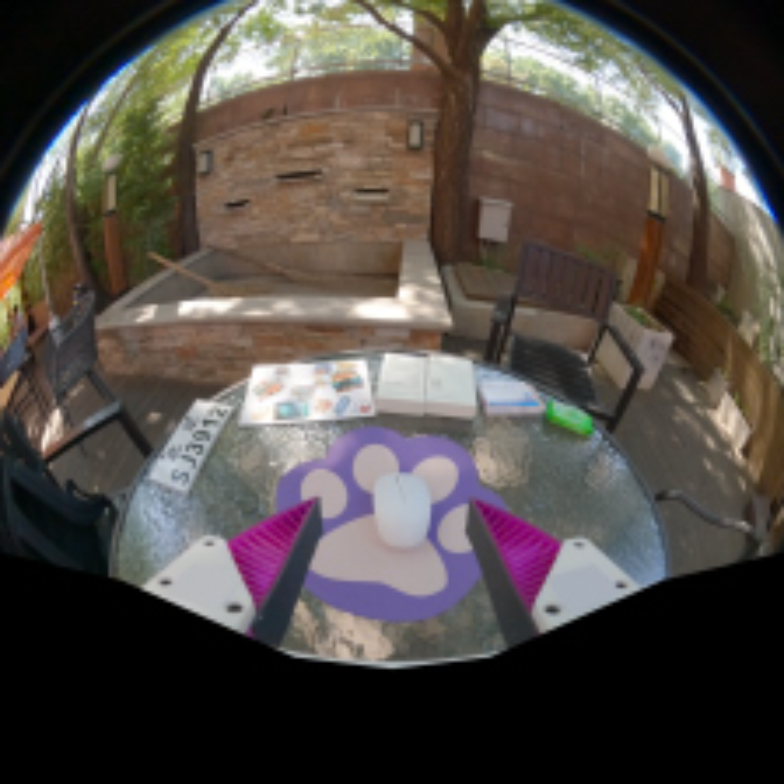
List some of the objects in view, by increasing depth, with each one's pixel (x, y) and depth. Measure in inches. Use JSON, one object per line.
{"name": "purple paw mouse pad", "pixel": [351, 568], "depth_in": 10.9}
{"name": "white computer mouse", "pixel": [400, 498], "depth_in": 11.7}
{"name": "green plastic object", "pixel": [568, 418], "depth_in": 17.3}
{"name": "white box", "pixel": [449, 390], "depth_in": 18.4}
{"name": "blue and white booklet", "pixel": [502, 393], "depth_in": 18.8}
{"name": "white box", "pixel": [400, 379], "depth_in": 18.9}
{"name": "sticker sheet", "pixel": [320, 390], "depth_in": 19.5}
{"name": "dark wooden armchair", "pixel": [554, 278], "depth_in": 45.2}
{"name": "white planter box", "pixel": [649, 344], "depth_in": 61.5}
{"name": "wall lamp", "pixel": [414, 138], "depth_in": 80.0}
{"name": "gray utility box", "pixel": [495, 215], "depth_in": 101.0}

